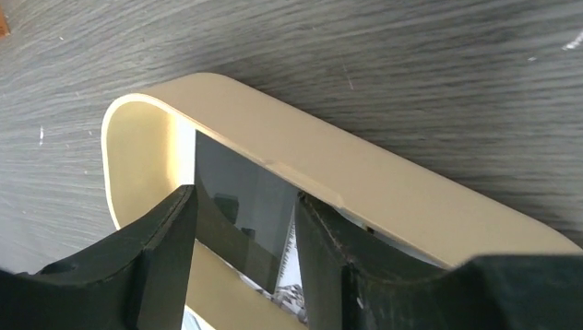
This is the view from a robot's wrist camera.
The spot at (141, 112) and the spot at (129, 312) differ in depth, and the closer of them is the spot at (129, 312).
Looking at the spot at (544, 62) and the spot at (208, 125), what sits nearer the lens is the spot at (544, 62).
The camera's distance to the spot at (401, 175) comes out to 126 mm.
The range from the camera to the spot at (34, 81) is 271 mm.
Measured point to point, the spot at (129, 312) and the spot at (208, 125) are 72 mm apart.
